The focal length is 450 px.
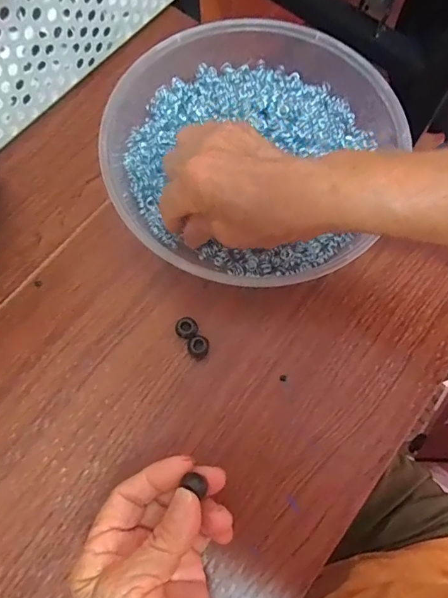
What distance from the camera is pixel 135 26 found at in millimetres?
420

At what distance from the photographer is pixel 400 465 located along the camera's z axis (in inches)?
16.56

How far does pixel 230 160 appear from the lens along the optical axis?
0.861 ft

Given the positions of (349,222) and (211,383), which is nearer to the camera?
(349,222)

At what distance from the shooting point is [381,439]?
0.309 m

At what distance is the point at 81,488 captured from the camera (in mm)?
297

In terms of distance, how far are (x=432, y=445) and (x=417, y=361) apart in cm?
32.4

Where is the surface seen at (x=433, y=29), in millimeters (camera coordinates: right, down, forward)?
(195, -250, 427)

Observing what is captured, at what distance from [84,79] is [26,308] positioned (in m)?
0.212

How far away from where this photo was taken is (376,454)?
1.003ft

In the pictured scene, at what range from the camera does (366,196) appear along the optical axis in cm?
24.3

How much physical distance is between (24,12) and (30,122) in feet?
0.283

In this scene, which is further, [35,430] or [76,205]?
[76,205]

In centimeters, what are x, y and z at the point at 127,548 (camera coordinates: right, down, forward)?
(-5.3, 13.7, 24.5)

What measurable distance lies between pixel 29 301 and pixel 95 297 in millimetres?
48

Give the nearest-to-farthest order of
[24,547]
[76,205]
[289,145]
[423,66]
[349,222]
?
[349,222] → [24,547] → [289,145] → [76,205] → [423,66]

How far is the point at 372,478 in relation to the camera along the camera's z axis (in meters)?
0.300

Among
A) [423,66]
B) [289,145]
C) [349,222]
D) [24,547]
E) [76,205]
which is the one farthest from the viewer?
[423,66]

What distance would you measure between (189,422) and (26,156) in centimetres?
25.4

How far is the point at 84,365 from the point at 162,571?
15.4 centimetres

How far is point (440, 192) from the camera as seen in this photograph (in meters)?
0.234

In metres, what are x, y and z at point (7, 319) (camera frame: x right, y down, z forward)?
(-0.158, 0.016, 0.337)

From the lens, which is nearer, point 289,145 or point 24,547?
point 24,547
